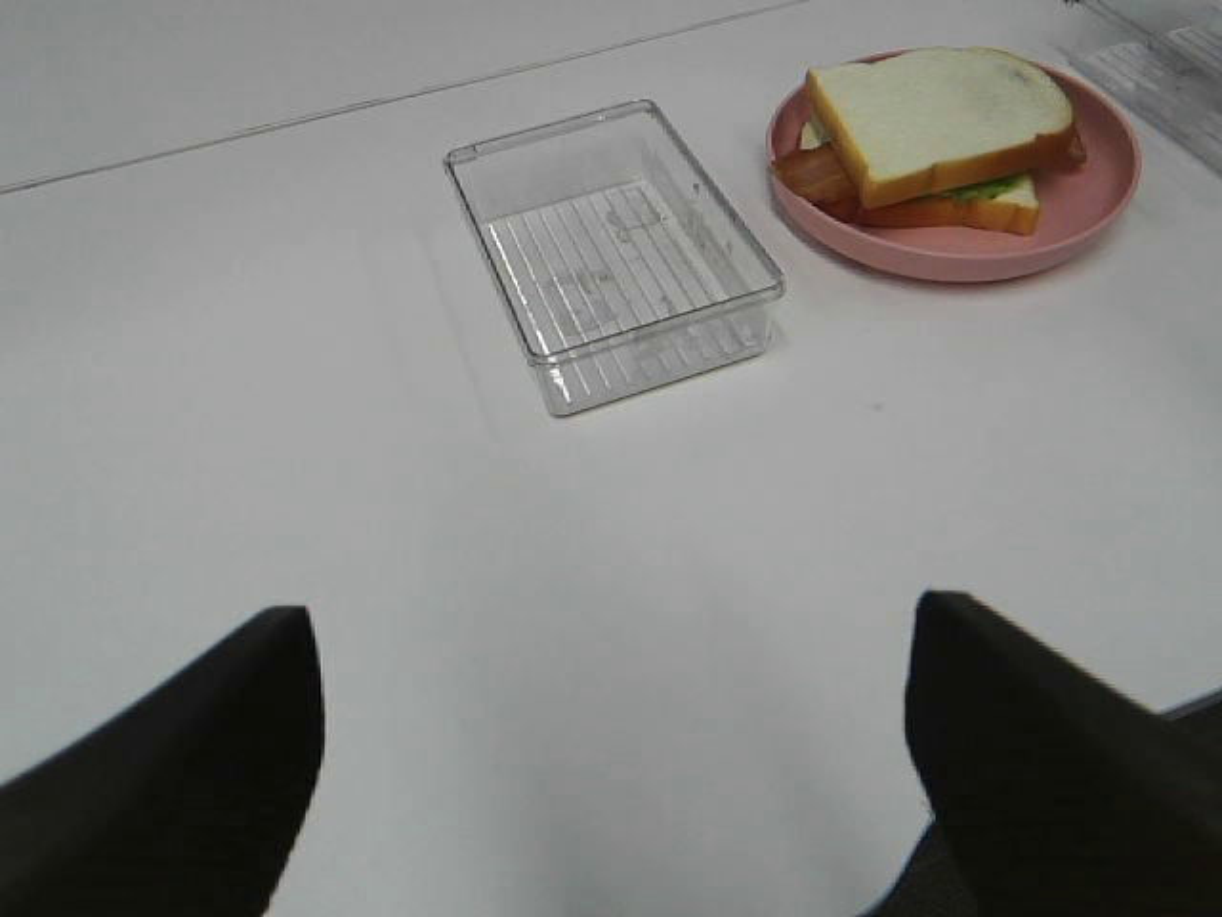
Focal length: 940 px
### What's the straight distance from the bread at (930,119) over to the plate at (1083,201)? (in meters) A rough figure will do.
0.10 meters

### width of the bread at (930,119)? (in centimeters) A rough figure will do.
13 centimeters

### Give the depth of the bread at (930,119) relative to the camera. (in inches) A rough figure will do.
21 inches

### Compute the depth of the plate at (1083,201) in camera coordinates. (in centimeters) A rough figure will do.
54 centimeters

